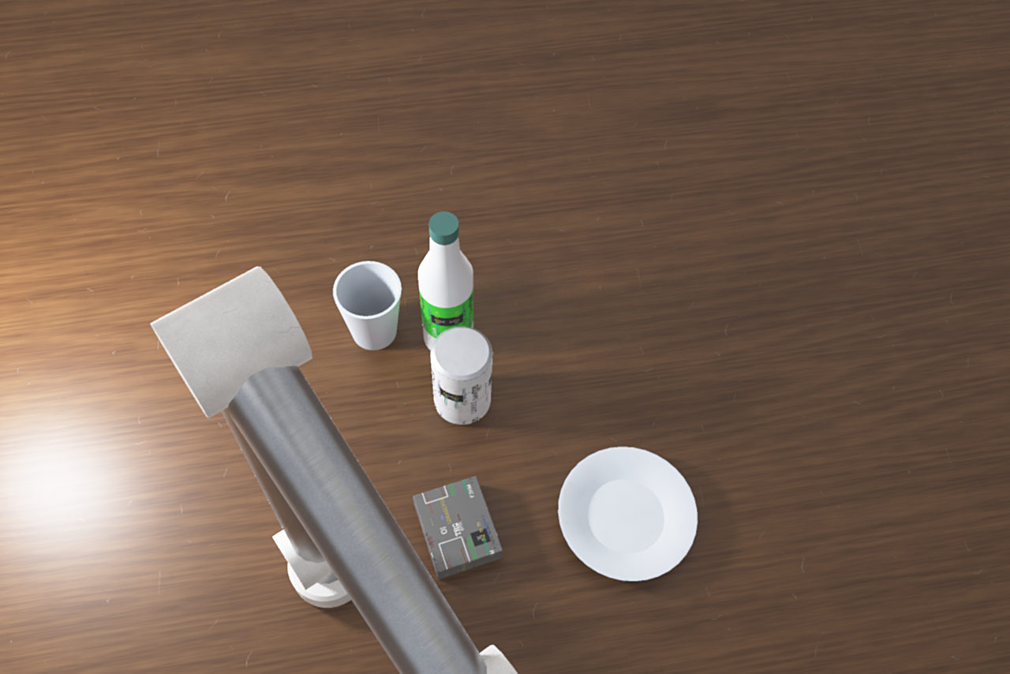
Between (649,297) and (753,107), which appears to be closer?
(649,297)

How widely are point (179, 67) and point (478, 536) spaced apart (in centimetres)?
81.6

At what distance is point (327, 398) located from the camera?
1136 millimetres

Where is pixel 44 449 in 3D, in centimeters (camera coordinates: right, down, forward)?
(-51.9, 12.7, 109.4)

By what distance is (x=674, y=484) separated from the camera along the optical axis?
1.082 meters

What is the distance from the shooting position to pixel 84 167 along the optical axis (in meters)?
1.288

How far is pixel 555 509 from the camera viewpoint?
1.078 m

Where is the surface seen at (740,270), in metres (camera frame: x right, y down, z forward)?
(0.302, -0.085, 1.241)

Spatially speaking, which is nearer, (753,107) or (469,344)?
(469,344)

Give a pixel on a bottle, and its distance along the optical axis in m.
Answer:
(445, 280), 1.032 m

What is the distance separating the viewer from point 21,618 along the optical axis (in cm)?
100.3

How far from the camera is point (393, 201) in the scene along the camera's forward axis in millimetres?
1277

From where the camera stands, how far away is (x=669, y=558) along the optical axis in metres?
1.040

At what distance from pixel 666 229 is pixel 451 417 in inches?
15.47

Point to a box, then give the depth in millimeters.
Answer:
(458, 527), 1036 millimeters

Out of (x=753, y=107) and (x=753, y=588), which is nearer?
(x=753, y=588)

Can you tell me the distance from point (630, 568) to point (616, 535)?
0.042 m

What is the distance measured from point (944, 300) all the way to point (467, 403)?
0.631 meters

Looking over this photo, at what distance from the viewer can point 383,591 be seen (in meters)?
0.563
